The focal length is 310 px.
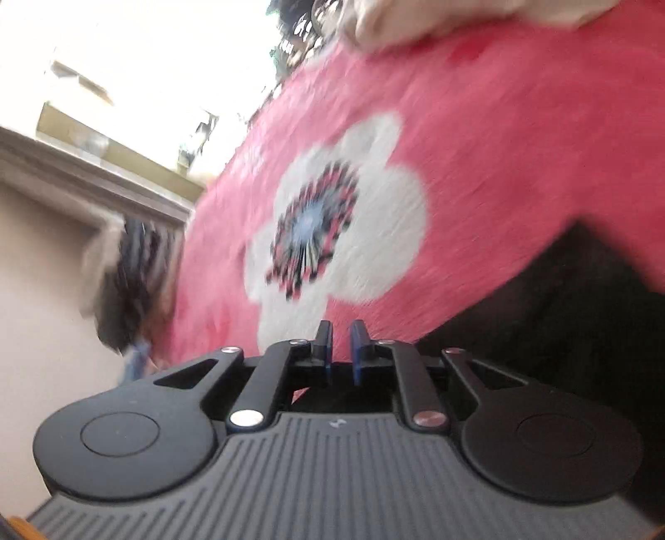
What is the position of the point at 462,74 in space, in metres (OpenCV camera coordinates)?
(0.099, -0.147, 0.201)

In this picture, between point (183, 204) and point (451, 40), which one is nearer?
point (451, 40)

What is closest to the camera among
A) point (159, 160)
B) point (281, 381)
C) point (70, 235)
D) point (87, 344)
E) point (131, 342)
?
point (281, 381)

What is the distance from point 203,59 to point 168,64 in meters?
0.314

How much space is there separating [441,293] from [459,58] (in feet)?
0.688

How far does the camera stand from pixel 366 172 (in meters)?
0.237

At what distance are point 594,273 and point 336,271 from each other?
6.25 inches

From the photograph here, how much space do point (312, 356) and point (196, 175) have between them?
217.9 cm

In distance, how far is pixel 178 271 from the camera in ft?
1.941

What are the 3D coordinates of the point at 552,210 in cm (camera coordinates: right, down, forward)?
(9.8, -2.2, 11.6)

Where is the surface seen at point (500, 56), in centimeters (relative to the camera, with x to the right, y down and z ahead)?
(12.5, -15.6, 17.7)

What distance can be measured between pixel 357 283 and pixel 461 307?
74 mm

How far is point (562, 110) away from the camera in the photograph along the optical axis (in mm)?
125

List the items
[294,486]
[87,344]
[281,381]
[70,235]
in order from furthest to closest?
[70,235] > [87,344] > [281,381] > [294,486]

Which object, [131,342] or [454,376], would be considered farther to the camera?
[131,342]

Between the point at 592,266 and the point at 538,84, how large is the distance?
127 millimetres

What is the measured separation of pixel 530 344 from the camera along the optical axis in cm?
10.1

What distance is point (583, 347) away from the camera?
0.277 ft

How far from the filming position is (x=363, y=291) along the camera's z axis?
18.5 cm

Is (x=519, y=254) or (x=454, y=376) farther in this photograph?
(x=519, y=254)

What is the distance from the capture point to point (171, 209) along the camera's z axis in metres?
1.568

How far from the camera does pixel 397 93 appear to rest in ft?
0.844

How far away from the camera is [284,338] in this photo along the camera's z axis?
0.225 meters
